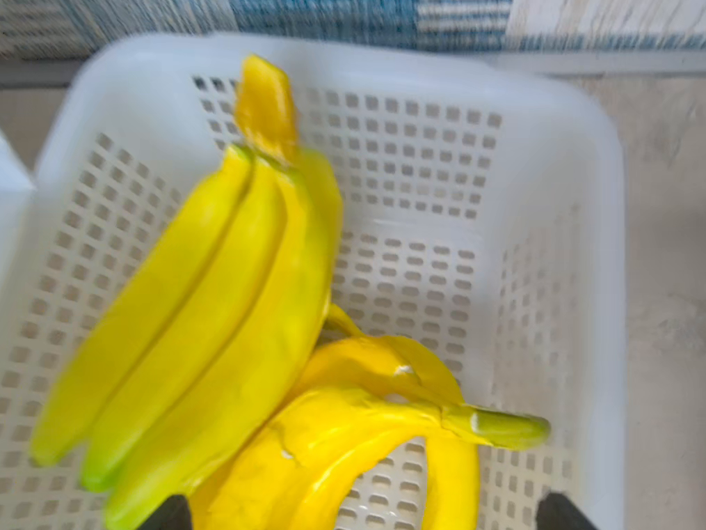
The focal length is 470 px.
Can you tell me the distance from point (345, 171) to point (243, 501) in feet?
0.59

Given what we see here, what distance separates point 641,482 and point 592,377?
0.11 meters

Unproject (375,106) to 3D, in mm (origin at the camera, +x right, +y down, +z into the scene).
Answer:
(12, -80, 254)

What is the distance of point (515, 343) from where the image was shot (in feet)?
0.83

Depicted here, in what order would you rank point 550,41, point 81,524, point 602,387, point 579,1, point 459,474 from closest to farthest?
point 602,387 → point 459,474 → point 81,524 → point 579,1 → point 550,41

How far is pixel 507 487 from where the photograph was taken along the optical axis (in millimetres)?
233

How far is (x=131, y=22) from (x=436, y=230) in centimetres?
29.0

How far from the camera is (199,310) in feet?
0.81

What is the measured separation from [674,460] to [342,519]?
18.7 cm

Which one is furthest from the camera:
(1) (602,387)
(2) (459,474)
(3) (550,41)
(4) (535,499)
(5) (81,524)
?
(3) (550,41)

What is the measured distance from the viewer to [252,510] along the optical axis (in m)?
0.21

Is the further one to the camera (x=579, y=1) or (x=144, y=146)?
(x=579, y=1)

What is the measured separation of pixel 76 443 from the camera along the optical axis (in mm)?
216

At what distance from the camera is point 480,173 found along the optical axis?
0.899 ft

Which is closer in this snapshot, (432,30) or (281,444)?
(281,444)

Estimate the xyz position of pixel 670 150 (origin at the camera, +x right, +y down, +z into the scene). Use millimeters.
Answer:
(220, -74, 318)

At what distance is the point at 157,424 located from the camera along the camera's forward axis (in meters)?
0.22

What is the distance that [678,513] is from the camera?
245 millimetres

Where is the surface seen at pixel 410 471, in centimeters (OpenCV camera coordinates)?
(3.5, 11.4, 27.8)

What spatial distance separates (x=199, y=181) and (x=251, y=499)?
172mm

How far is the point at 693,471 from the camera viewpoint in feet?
0.82

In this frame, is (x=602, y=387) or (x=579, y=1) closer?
(x=602, y=387)

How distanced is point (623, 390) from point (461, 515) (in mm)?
101
